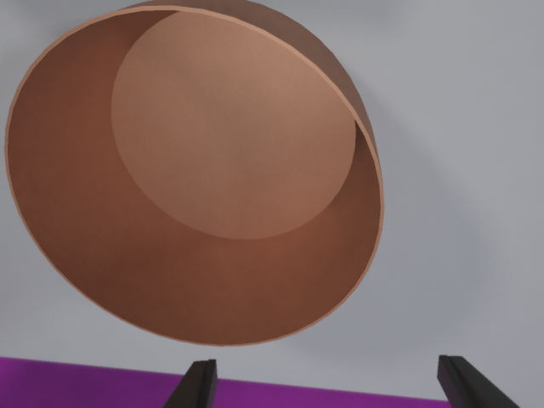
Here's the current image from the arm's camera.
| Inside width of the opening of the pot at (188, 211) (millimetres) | 115 |
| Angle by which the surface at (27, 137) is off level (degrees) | 89 |
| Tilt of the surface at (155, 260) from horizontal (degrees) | 84 |
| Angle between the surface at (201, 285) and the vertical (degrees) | 5 |
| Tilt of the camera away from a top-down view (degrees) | 32 |
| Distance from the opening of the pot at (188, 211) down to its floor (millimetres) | 59 |
